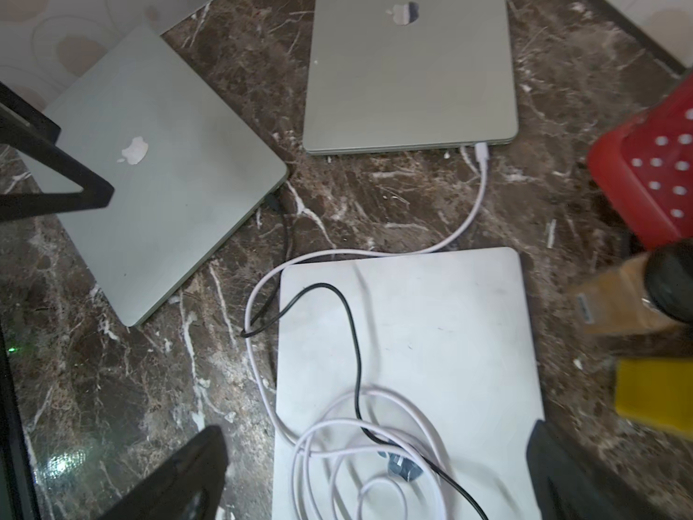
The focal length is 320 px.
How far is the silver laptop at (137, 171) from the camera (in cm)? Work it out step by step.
True span ≈ 21.0 cm
Edge pixels: (71, 238), (216, 94)
Span in pixels = √((216 - 71)² + (238 - 94)²) = 204 px
Depth = focal length × true span / span in pixels = 320 × 21.0 / 204 = 32.9 cm
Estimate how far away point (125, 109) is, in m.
0.365
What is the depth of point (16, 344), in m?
0.326
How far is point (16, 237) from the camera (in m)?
0.360
